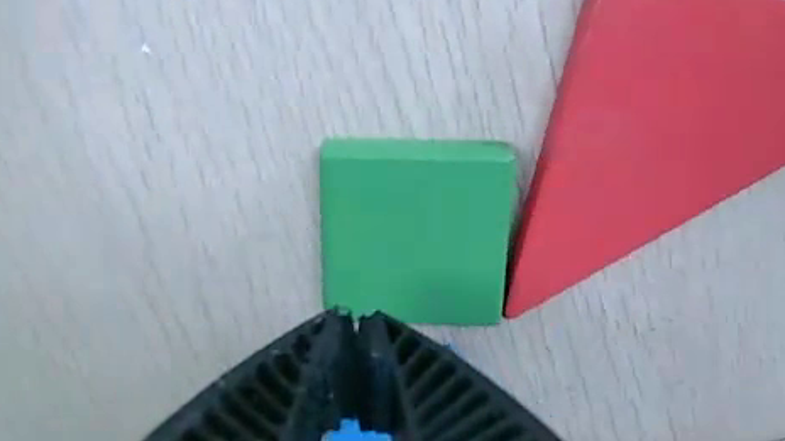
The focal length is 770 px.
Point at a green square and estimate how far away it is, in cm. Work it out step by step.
Location: (420, 228)
Endpoints: (320, 229), (511, 234)
Span in the image = sqrt((511 - 320)**2 + (234 - 229)**2) = 191 px
Actual span ~ 3.6 cm
Distance = focal length * actual span / span in the image = 770 * 3.6 / 191 = 14.5 cm
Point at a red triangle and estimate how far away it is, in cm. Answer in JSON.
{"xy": [711, 108], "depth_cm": 13.7}
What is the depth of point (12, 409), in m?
0.171
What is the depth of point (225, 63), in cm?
14.1
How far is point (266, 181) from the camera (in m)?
0.150
